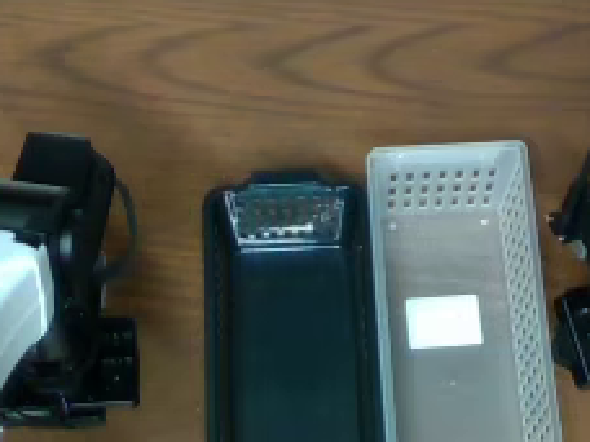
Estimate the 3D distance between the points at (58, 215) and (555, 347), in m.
0.403
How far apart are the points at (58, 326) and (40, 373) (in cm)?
5.6
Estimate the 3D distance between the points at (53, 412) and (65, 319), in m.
0.107
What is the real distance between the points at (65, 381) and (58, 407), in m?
0.030
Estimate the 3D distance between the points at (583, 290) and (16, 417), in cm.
37.8
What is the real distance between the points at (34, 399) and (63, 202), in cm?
18.6
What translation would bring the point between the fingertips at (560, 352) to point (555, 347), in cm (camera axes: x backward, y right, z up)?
0.9, -0.6, 0.3
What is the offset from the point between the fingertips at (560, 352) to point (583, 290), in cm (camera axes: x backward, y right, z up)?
10.1, -0.6, 3.7
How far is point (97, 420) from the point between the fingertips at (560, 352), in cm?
34.1
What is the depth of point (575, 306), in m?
0.768
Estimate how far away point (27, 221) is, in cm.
59.5
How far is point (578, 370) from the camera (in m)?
0.769
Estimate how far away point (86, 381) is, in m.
0.756
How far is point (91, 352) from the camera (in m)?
0.740
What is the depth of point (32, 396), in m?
0.765
